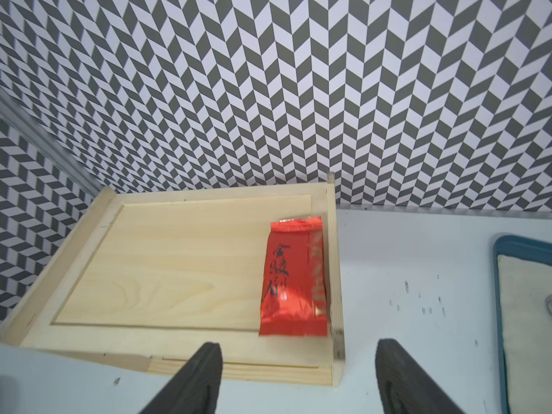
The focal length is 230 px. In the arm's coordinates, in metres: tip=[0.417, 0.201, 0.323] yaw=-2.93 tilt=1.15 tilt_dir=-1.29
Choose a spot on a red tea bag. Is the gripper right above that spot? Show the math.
Red tea bag: pixel (293, 308)
Going straight down, the gripper lands at: (310, 396)
Error right in the image ~ -0.002 m
Error up in the image ~ 0.041 m
Image right, in the arm's axes = (cos(yaw), sin(yaw)) = (cos(-2.93), sin(-2.93)) = (-0.978, -0.210)
Image up, in the arm's axes = (-sin(yaw), cos(yaw)) = (0.210, -0.978)
Move = error right * image right + error up * image up = -0.002 * (-0.978, -0.210) + 0.041 * (0.210, -0.978) = (0.011, -0.040) m
Target = tip + move = (0.417, 0.201) + (0.011, -0.040) = (0.428, 0.161) m
Distance to move = sqrt(0.011**2 + (-0.040)**2) = 0.041 m
Lined up (within 0.02 m)? 0.041 >= 0.02, so no
